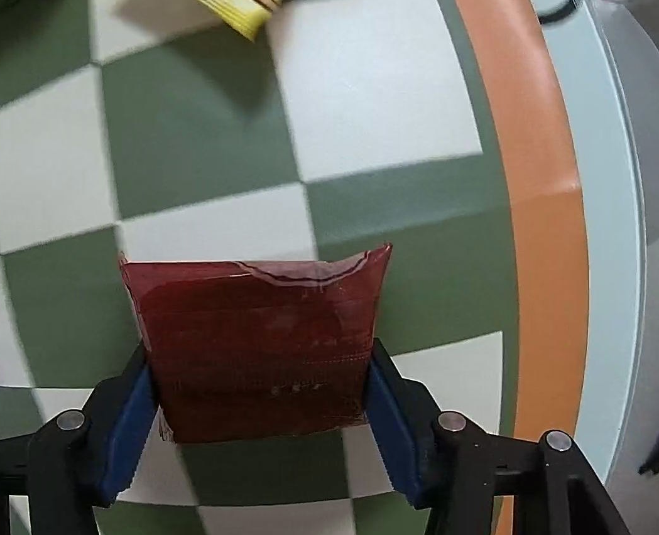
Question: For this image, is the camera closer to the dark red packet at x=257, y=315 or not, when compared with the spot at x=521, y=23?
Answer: Yep

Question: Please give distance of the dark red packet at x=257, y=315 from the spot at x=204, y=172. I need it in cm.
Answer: 7.7 cm

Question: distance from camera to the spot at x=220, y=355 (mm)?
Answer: 99 mm

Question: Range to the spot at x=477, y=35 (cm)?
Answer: 14.3 cm

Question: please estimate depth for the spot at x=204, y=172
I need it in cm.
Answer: 14.7 cm

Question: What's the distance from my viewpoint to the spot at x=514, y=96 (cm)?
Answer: 14.9 cm

